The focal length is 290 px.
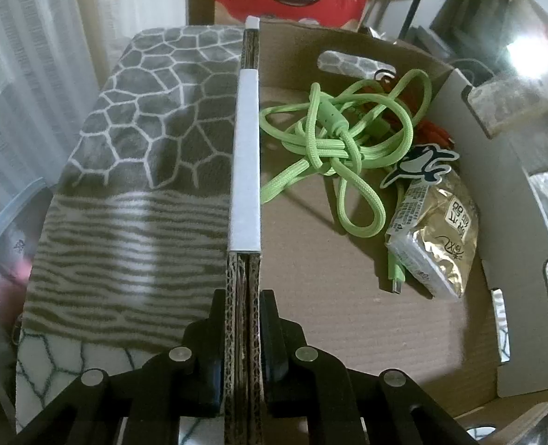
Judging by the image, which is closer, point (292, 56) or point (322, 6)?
point (292, 56)

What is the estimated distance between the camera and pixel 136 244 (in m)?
0.138

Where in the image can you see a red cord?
[432, 132]

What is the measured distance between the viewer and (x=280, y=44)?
214 millimetres

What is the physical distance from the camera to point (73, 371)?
3.99 inches

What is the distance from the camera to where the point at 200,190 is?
160 millimetres

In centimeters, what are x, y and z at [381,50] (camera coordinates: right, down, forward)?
(10.1, -15.3, 21.1)

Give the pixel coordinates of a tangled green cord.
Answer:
[339,137]

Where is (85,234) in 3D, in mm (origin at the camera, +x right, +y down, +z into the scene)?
(-105, 6, 135)

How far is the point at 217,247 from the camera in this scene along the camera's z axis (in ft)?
0.479

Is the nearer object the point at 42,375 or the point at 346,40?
the point at 42,375

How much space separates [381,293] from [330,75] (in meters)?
0.192

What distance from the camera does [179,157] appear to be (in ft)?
0.551

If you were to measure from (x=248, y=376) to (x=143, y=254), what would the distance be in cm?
9.0

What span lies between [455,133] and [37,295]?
33.6 centimetres

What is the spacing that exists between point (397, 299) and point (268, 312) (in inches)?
4.59

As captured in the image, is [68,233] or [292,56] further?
[292,56]

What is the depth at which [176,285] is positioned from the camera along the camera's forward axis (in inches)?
5.24

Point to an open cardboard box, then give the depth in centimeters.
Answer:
(246, 160), 11.3 centimeters

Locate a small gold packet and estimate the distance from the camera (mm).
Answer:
(437, 243), 159 mm

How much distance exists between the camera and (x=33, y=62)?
207mm
